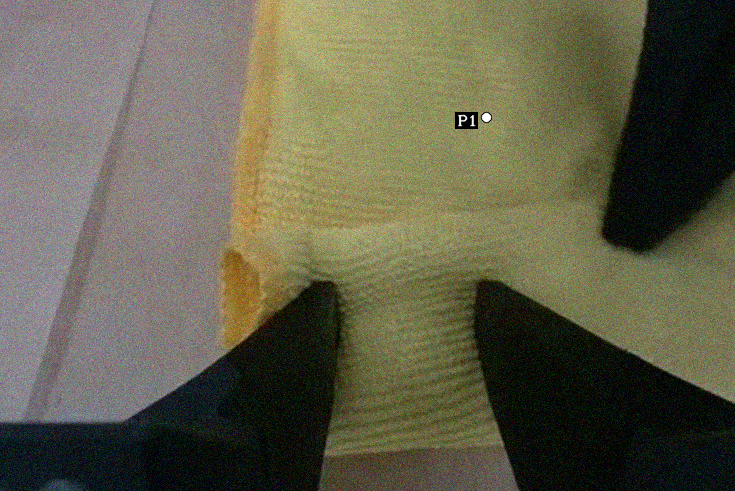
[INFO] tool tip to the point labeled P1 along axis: 1.1 inches
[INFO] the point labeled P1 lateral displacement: right 0.8 inches
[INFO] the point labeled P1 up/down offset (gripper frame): up 1.3 inches
